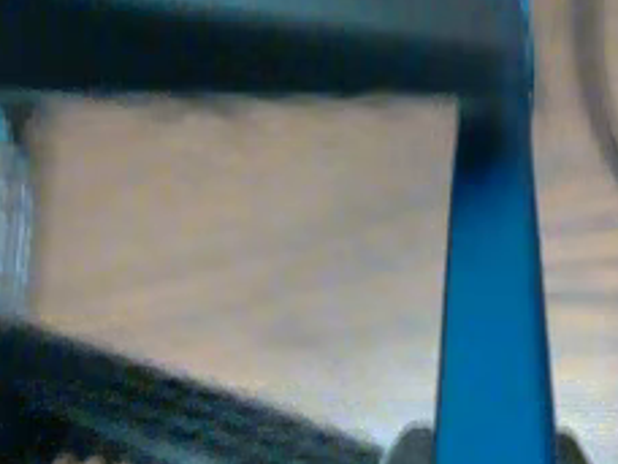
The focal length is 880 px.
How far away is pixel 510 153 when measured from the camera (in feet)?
0.30

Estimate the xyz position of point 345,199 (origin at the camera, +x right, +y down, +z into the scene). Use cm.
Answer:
(1.5, -1.2, 33.3)

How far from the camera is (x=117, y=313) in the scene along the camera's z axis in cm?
44.4

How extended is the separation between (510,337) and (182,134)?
33.6 centimetres

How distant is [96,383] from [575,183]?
16.2 cm

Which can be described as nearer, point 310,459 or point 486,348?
point 486,348

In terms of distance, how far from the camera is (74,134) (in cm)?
46.2

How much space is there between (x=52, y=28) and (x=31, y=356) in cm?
10.1

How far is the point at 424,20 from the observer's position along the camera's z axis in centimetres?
7.3

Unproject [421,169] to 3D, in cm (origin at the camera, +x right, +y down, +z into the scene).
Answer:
(4.0, -2.2, 30.5)

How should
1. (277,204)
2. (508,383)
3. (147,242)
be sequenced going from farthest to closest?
1. (147,242)
2. (277,204)
3. (508,383)

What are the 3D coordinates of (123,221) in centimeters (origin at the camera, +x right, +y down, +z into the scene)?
(-8.2, -0.6, 43.8)

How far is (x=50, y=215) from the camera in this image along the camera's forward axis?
0.48 metres

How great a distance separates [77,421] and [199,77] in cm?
9.0

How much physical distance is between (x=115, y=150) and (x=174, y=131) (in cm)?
4.6

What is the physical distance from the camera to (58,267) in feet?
1.58

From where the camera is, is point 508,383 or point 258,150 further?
point 258,150

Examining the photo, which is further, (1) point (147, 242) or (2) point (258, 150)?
(1) point (147, 242)

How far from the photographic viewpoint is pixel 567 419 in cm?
27.1

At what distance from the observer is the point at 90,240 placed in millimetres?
457

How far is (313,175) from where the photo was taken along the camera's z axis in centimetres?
34.5

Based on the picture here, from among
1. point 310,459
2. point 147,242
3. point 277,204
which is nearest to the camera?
point 310,459
